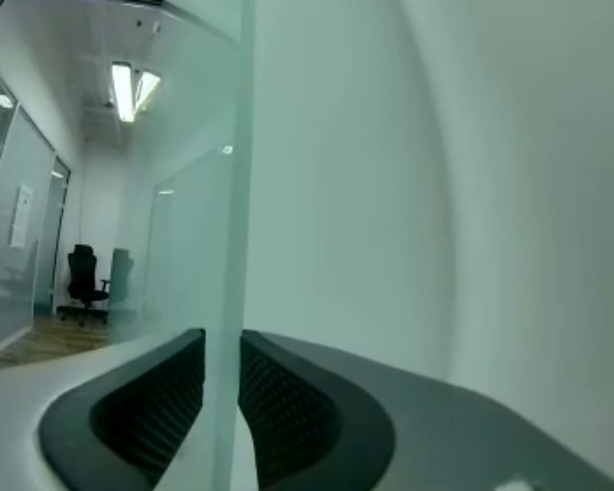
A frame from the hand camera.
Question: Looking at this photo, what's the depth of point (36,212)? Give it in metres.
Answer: 1.61 m

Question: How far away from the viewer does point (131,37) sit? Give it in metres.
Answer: 1.68 m

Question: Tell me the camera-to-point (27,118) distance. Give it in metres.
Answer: 1.15 m

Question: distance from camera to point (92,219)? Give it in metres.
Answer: 2.72 m

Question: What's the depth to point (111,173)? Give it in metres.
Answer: 2.86 m

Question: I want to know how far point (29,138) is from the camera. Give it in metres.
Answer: 1.25 m

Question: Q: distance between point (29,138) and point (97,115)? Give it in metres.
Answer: 1.58 m

